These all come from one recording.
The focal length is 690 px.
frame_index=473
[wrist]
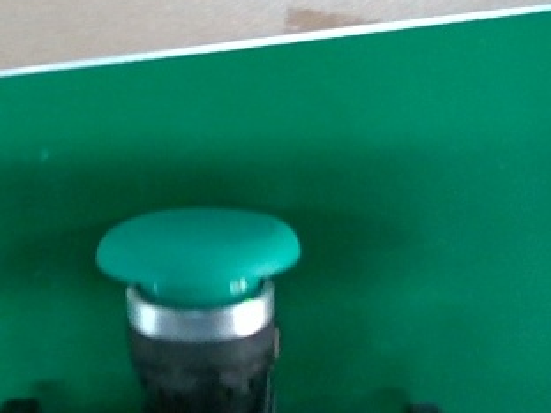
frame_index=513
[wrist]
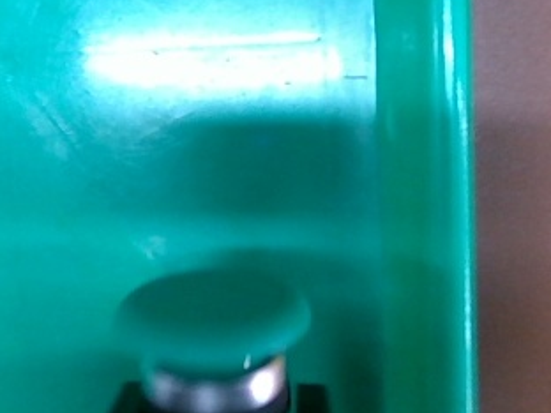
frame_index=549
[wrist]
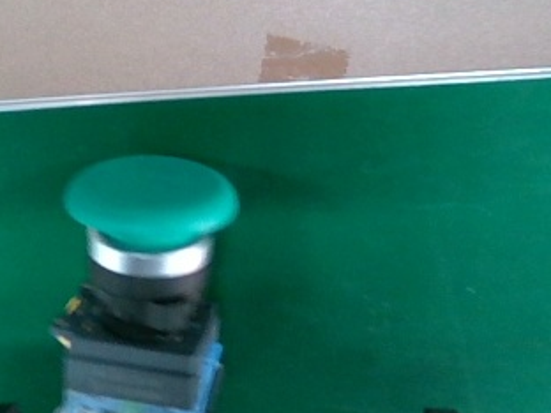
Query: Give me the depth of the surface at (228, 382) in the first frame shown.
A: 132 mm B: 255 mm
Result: A
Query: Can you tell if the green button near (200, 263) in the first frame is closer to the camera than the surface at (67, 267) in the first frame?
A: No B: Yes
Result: B
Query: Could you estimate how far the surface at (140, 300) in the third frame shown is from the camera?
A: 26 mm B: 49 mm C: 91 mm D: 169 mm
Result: D
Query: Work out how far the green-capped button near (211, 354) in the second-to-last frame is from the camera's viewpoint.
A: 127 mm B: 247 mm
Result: A
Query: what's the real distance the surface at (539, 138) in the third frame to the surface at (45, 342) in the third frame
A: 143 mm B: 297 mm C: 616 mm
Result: A
